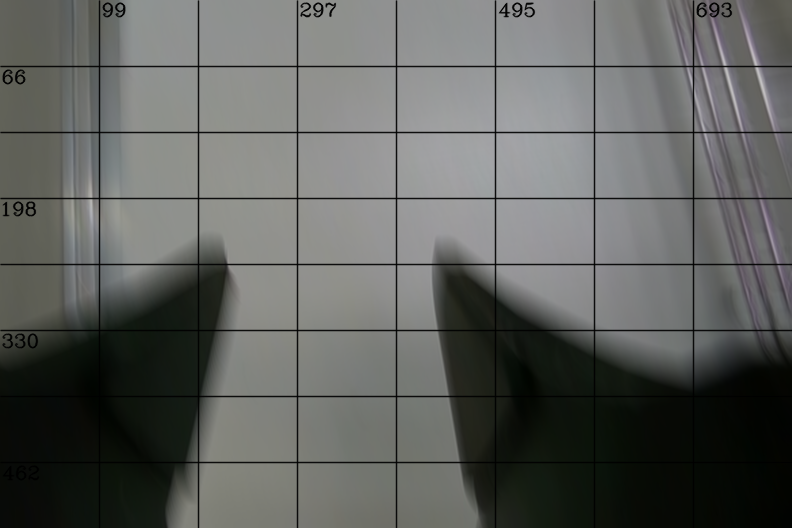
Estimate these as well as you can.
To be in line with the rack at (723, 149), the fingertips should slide 196 mm right.
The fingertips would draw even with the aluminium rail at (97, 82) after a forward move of 272 mm.
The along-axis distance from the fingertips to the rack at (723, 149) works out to 113 mm.
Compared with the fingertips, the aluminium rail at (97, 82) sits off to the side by 204 mm left.
